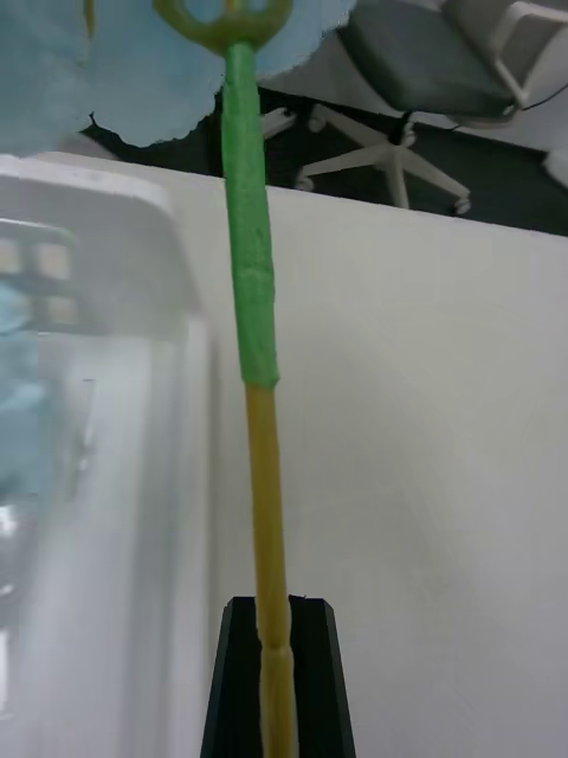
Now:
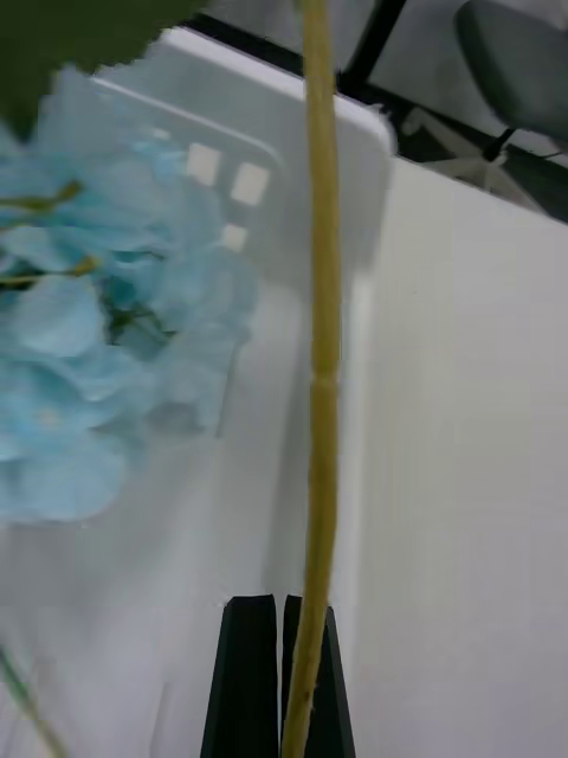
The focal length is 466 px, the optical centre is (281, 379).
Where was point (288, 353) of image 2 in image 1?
[138, 402]
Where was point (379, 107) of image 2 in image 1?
[282, 110]
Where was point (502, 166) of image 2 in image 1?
[411, 147]
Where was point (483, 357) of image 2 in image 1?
[345, 361]
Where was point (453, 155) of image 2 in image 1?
[360, 145]
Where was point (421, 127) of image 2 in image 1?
[327, 122]
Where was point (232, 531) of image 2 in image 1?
[93, 583]
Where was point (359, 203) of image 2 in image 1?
[160, 258]
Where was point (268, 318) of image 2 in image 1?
[115, 371]
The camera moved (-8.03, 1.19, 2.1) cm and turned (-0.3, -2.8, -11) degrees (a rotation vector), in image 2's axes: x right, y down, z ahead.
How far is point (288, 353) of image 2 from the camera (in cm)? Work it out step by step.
Match in image 1: (138, 402)
Lens distortion: small
With the camera's turn undone = (138, 402) rotated by (0.3, 2.8, 11) degrees = (161, 374)
Disparity in x = 161 - 288 = -127 px
Pixels from centre = 161 - 281 = -120 px
Depth = (focal length · move right - pixels from centre · move ahead) / disparity = (466 · (-8.03) - (-120) · 2.1) / (-127) = (-3741.98 - (-252)) / (-127) = -3489.98 / (-127) = 27.5 cm
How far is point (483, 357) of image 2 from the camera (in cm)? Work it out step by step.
Match in image 1: (345, 361)
Lens distortion: small
With the camera's turn undone = (345, 361) rotated by (0.3, 2.8, 11) degrees = (371, 373)
Disparity in x = 371 - 483 = -112 px
Pixels from centre = 371 - 281 = 90 px
Depth = (focal length · move right - pixels from centre · move ahead) / disparity = (466 · (-8.03) - 90 · 2.1) / (-112) = (-3741.98 - 189) / (-112) = -3930.98 / (-112) = 35.1 cm
